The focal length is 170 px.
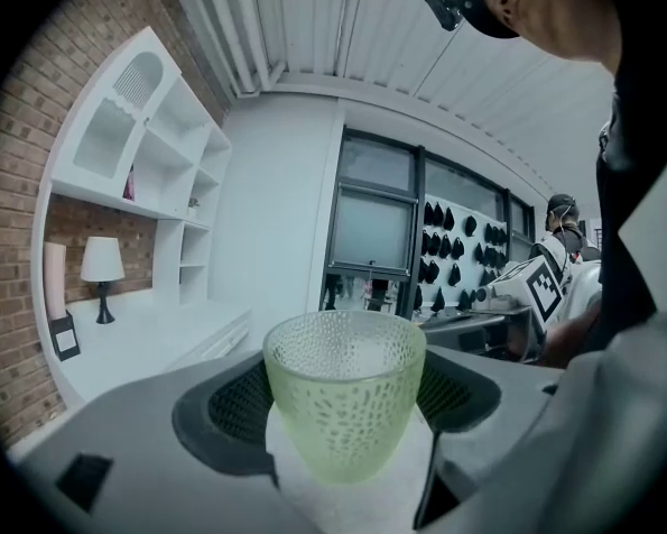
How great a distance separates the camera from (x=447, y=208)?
167.3 centimetres

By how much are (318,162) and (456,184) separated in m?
1.74

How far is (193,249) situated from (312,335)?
4.352 feet

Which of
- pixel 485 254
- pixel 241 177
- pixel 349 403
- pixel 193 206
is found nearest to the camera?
pixel 349 403

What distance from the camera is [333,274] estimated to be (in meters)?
1.51

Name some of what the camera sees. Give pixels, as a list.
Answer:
- pale green dimpled glass cup (345, 389)

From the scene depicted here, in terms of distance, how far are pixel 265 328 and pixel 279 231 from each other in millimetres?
753

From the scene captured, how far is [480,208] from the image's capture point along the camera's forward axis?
1.75m

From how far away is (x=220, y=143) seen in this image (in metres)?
0.91

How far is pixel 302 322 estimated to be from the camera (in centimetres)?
9.5

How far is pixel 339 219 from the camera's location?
158.1 centimetres

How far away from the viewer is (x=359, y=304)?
162.3 centimetres

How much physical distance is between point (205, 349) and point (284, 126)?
1.68 metres

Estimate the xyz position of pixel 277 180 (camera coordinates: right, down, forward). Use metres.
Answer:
(-0.440, -0.679, 1.208)

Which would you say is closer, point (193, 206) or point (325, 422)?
point (325, 422)

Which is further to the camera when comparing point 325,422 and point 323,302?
point 323,302

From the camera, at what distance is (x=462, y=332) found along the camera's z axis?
13.7cm

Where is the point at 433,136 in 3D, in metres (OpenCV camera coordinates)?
(1.046, -1.397, 1.366)
